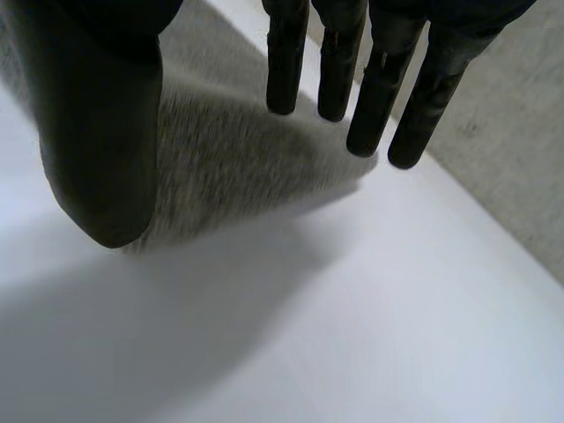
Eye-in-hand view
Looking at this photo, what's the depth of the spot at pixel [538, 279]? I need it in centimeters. About 48.9 cm.
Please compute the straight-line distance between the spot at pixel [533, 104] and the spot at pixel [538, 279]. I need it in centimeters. About 25.6 cm.
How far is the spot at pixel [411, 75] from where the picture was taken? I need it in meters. About 0.589 m.
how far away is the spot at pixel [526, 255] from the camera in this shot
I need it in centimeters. About 53.2 cm.
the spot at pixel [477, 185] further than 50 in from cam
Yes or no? No.
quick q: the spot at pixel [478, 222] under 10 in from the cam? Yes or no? No.
